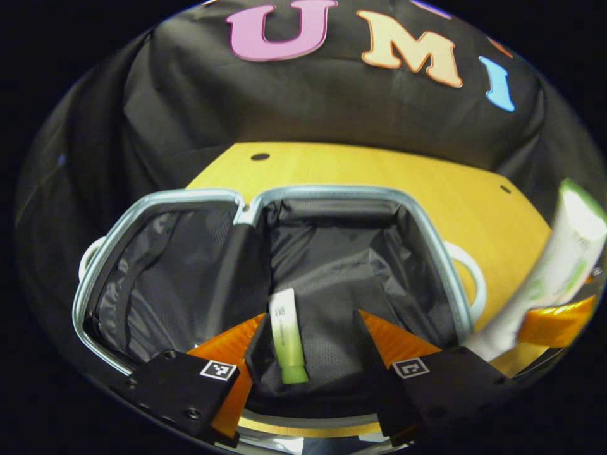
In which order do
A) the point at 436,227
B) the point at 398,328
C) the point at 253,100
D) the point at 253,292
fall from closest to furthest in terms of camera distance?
the point at 398,328, the point at 253,292, the point at 436,227, the point at 253,100

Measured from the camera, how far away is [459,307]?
136mm

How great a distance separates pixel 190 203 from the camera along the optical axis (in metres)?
0.288

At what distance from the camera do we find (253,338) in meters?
0.099

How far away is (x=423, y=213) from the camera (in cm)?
23.3

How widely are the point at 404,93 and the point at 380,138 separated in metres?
0.192

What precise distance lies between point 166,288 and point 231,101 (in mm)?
590

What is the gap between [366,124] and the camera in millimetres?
509

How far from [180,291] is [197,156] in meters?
0.607

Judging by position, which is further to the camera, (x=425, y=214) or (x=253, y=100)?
(x=253, y=100)

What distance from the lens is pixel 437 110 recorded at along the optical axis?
414mm

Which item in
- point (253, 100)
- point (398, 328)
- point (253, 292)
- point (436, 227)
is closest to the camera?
point (398, 328)

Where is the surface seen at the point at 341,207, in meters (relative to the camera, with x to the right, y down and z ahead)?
(0.054, -0.032, 0.280)

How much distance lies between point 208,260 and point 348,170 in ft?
1.292

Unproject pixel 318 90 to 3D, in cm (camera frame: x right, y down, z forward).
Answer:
(3.7, -43.6, 44.0)

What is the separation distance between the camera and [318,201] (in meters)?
0.278

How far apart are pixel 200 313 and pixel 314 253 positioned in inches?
6.54

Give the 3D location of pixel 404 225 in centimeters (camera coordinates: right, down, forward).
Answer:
(14.3, -0.3, 26.2)

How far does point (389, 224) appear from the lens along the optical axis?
28.7 cm

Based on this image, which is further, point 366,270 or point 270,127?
point 270,127

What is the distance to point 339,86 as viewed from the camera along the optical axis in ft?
1.382

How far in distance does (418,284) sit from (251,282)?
0.622 feet
